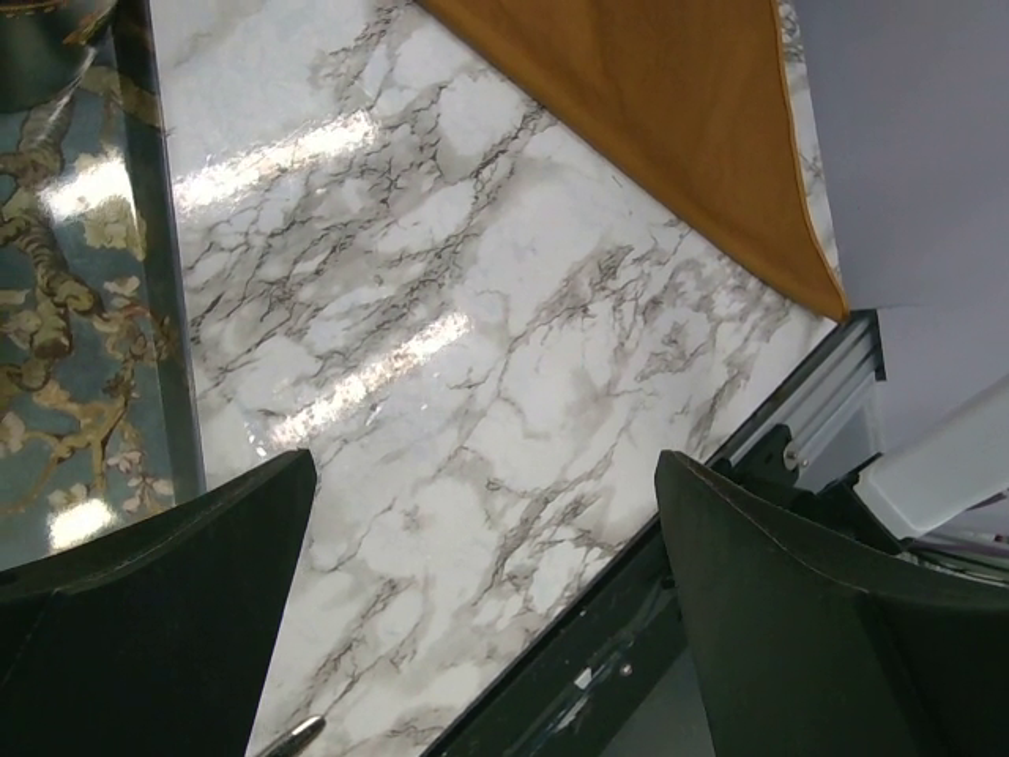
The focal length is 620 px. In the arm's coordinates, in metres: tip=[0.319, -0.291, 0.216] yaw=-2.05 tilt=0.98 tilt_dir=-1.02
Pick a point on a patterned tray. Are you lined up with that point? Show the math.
Patterned tray: pixel (100, 445)
Going straight down, the gripper lands at: (252, 399)
Error right in the picture ≈ -0.066 m
Error up in the picture ≈ -0.015 m
Picture right, in the arm's axes = (cos(yaw), sin(yaw)) = (cos(-2.05), sin(-2.05)) = (-0.461, -0.887)
Picture up, in the arm's axes = (-sin(yaw), cos(yaw)) = (0.887, -0.461)
Move = error right * picture right + error up * picture up = -0.066 * (-0.461, -0.887) + (-0.015) * (0.887, -0.461) = (0.017, 0.065) m
Goal = tip + move = (0.319, -0.291) + (0.017, 0.065) = (0.336, -0.226) m
Length of the move = sqrt(0.017^2 + 0.065^2) = 0.067 m
Lined up (within 0.02 m)? 0.067 >= 0.02, so no
